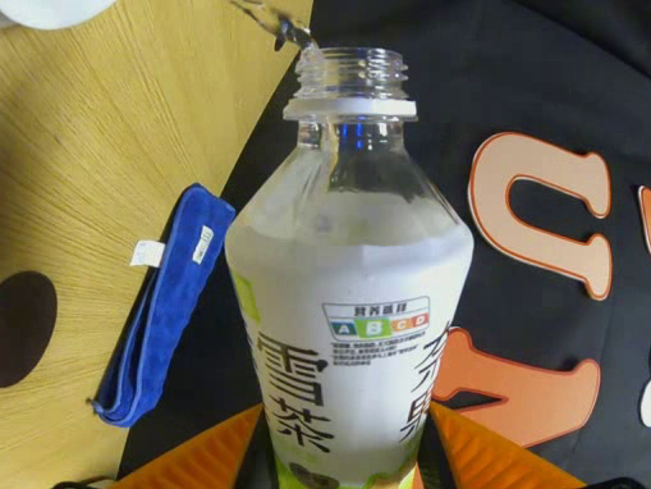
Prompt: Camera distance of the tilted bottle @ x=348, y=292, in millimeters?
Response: That's 76mm.

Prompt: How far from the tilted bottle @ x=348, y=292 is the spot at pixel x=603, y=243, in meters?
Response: Just about 0.663m.

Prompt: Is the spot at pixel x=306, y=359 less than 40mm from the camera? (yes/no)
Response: No

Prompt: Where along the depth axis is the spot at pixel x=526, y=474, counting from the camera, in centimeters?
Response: About 8.5cm.

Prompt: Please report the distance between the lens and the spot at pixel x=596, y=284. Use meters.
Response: Roughly 0.537m from the viewpoint.

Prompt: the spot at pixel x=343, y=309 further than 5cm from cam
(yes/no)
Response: Yes

